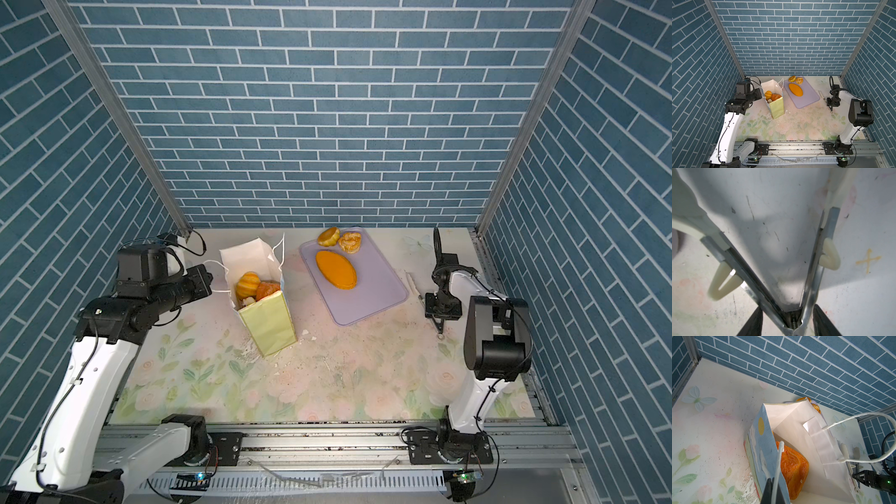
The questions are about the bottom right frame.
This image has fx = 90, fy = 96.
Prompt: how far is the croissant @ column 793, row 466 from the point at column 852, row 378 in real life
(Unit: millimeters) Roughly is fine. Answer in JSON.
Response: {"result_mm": 576}

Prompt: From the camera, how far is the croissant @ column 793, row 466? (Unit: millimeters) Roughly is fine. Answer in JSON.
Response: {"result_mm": 230}

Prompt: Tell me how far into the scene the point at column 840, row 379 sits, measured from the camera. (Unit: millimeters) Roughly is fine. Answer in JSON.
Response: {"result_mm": 581}

